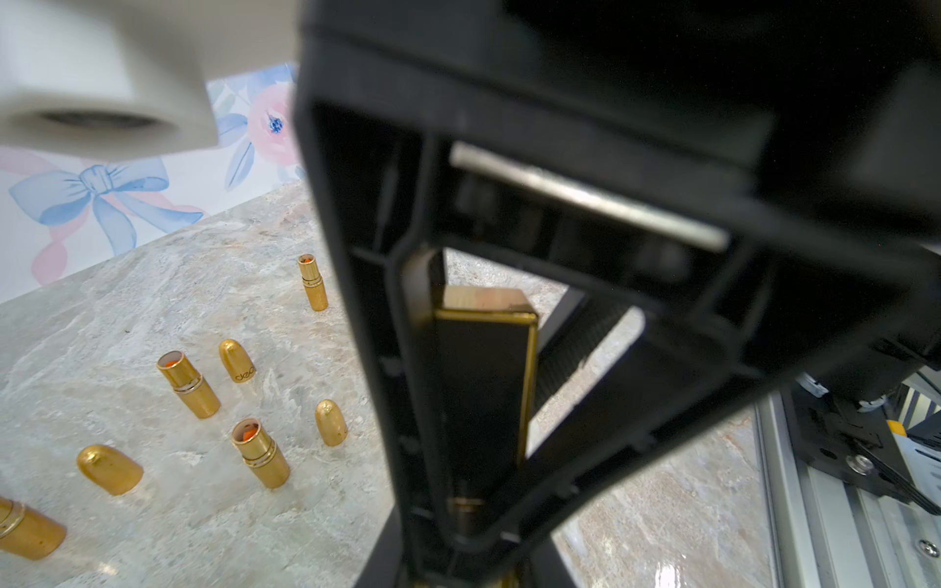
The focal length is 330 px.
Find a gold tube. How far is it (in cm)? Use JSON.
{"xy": [191, 386], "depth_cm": 25.2}
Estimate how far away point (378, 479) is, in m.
0.243
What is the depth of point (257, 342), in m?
0.334
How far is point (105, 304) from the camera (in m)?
0.361
